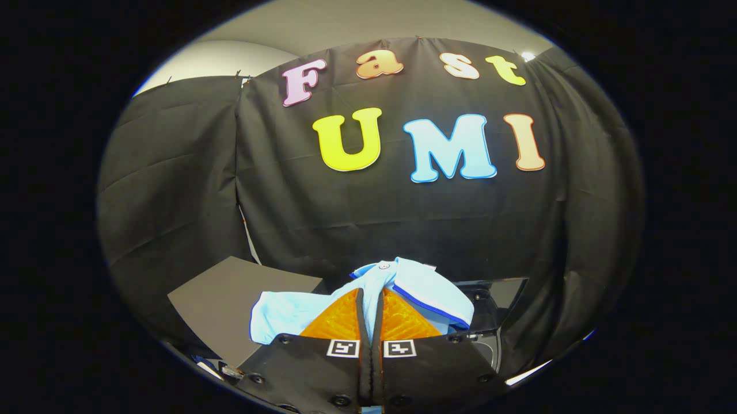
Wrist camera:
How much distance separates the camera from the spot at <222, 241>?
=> The camera is 70.8 cm from the spot at <222, 241>.
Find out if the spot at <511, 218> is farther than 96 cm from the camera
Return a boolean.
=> False
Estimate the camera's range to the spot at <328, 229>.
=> Estimated at 90.5 cm.
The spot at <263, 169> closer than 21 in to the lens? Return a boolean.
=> False
